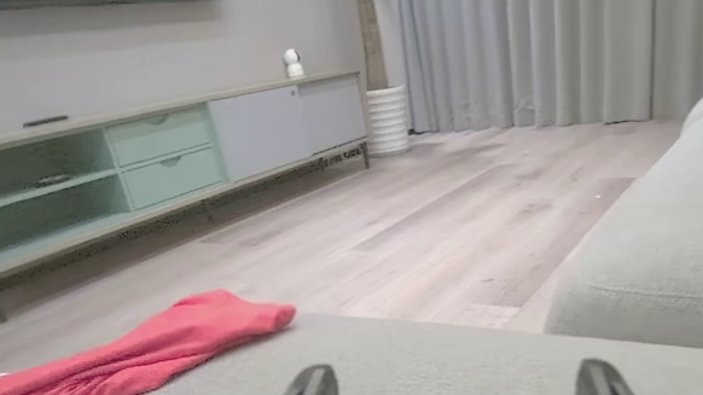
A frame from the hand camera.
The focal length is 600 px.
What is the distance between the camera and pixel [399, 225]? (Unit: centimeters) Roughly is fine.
219 cm

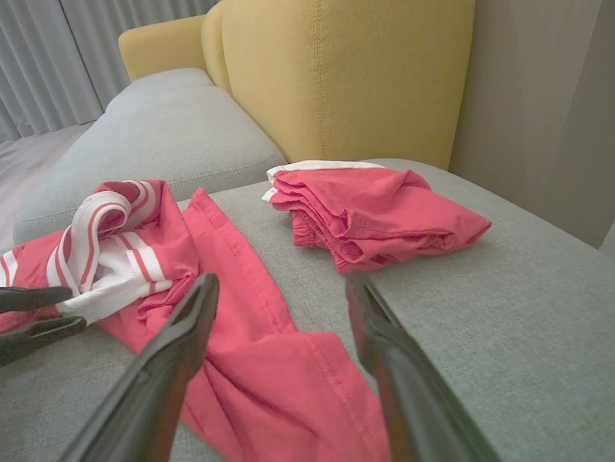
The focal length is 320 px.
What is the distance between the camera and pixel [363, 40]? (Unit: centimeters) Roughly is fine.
51 cm

